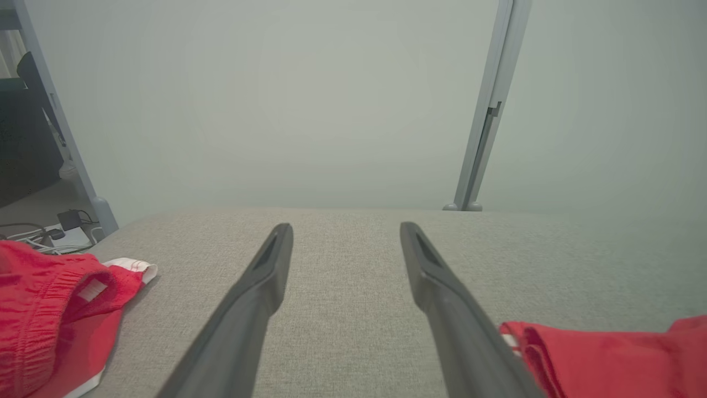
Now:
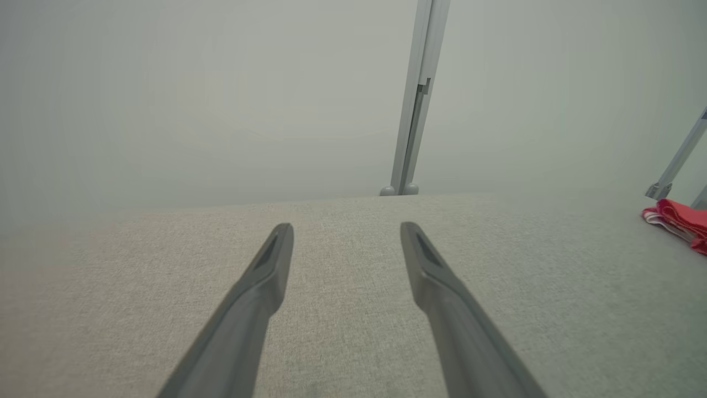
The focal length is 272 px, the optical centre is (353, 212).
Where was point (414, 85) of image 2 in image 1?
[484, 107]
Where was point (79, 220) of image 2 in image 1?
[203, 210]
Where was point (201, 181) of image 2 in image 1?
[285, 188]
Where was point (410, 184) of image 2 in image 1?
[473, 203]
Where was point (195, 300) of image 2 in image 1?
[303, 276]
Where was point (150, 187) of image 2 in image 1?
[243, 190]
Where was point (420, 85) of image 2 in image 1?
[490, 108]
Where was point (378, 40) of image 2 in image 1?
[452, 67]
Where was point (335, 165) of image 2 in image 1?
[402, 180]
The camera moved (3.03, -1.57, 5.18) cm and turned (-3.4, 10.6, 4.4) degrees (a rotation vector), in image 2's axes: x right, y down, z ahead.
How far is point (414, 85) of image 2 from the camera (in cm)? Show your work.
Same point in image 1: (484, 107)
Lens distortion: small
Without the rotation = (484, 107) rotated by (3.4, -10.6, -4.4) degrees = (420, 88)
Parallax in x = 420 - 414 = 6 px, too small to triangulate
Depth ≈ 60.2 cm
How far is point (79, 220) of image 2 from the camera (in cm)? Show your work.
Same point in image 1: (203, 210)
Lens distortion: too large to triangulate
Depth ≈ 32.3 cm
